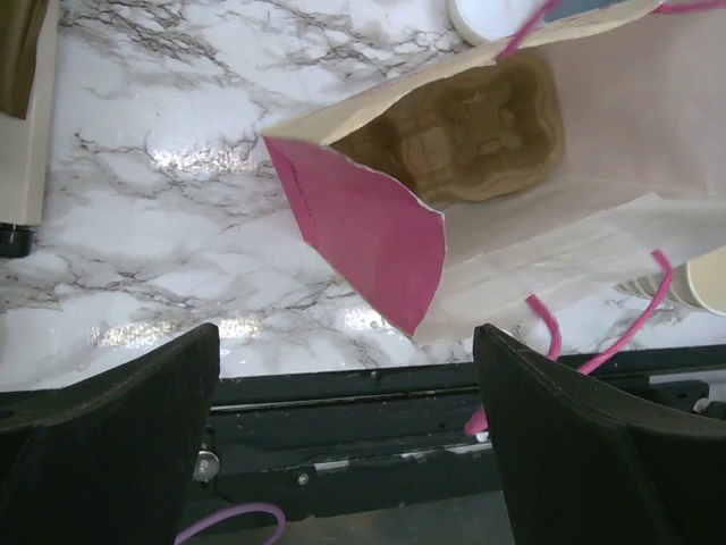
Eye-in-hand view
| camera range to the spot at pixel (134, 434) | 0.093 m. |
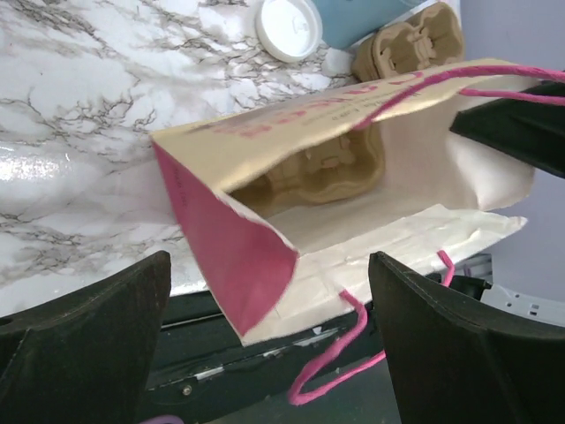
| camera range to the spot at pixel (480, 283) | 0.521 m. |
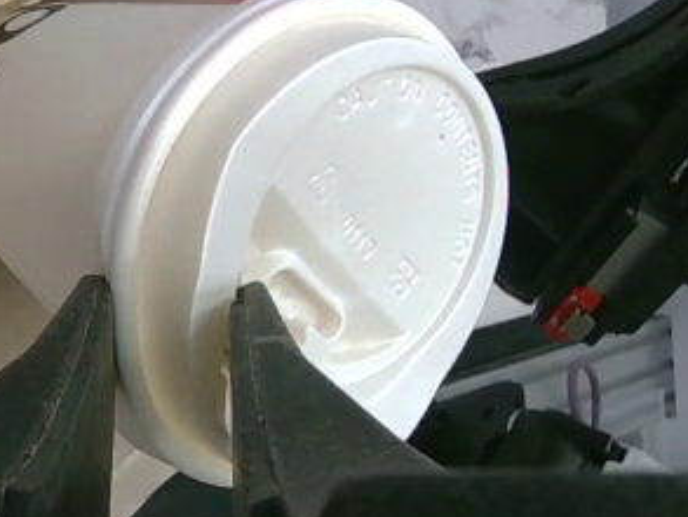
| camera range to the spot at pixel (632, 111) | 0.241 m. |
